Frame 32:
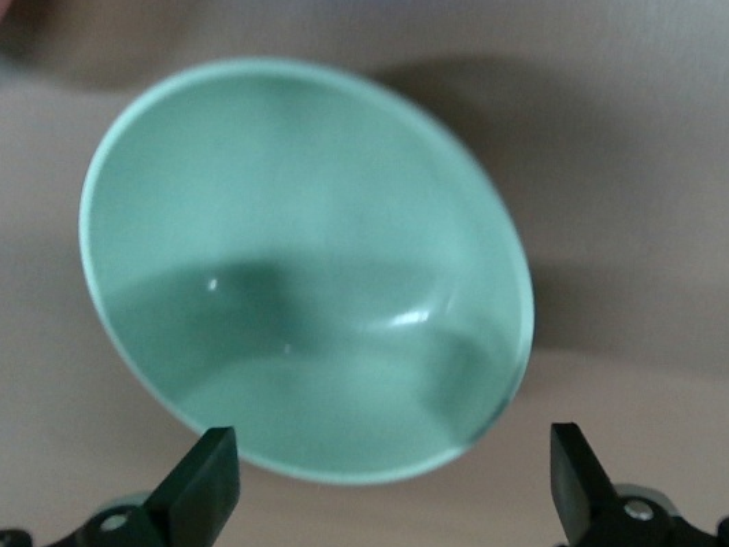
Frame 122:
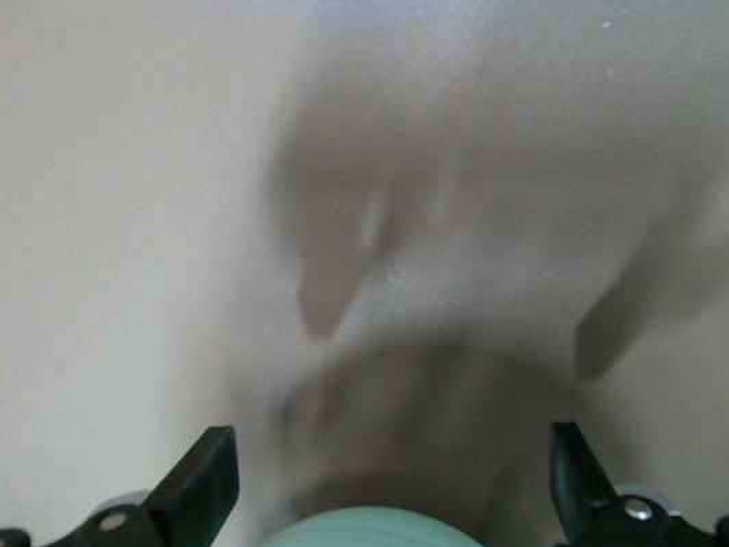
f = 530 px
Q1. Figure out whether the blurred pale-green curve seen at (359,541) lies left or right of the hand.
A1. Left, I think.

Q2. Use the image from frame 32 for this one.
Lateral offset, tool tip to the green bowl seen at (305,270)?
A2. 3.6 centimetres left, more or less.

